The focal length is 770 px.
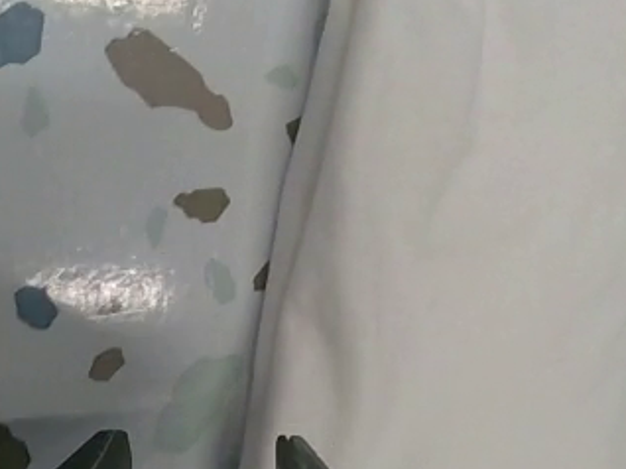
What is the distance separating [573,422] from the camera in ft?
0.91

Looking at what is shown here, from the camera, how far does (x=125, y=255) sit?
0.15 meters

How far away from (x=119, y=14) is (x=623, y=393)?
237mm

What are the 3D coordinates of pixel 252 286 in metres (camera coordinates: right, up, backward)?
(-0.014, -0.012, -0.178)

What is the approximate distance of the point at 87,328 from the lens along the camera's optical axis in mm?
152

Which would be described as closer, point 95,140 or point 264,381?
point 95,140

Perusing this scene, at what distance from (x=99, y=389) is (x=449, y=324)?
110 mm

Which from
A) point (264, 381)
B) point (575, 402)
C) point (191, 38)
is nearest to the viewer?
point (191, 38)

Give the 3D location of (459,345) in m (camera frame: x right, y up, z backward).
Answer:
(0.043, -0.033, -0.230)

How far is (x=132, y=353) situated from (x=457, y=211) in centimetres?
10.2

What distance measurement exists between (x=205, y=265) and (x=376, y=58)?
0.212 ft

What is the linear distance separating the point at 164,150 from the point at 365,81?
55 mm

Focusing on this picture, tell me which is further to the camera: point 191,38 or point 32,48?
point 191,38

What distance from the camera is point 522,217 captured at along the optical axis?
238 millimetres

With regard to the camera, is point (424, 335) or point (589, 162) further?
point (589, 162)

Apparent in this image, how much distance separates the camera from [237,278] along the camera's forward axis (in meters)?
0.17

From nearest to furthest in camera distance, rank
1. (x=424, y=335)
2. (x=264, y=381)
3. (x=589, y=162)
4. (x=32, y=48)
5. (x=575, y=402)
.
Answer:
(x=32, y=48) < (x=264, y=381) < (x=424, y=335) < (x=589, y=162) < (x=575, y=402)

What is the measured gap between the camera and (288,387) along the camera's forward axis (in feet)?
0.62

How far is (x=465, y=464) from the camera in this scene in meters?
0.24

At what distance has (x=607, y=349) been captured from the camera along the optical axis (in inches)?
11.20

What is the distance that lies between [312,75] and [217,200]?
0.04 metres

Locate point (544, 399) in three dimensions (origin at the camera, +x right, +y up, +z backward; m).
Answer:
(0.079, -0.056, -0.265)

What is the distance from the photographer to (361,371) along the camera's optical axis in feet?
0.67
